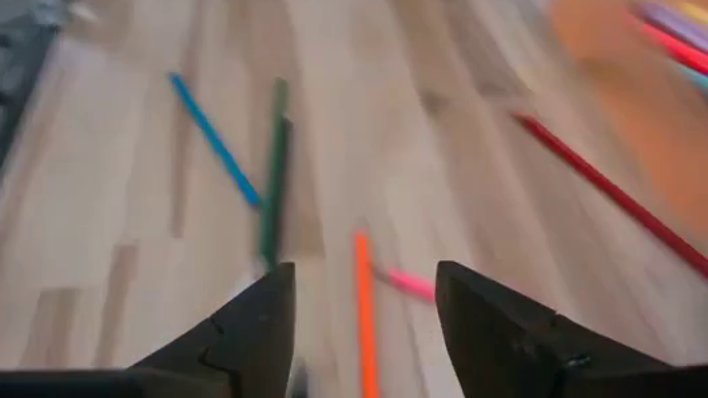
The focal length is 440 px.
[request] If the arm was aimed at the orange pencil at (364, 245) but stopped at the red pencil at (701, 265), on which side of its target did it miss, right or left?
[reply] right
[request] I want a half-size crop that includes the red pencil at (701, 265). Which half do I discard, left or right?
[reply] left
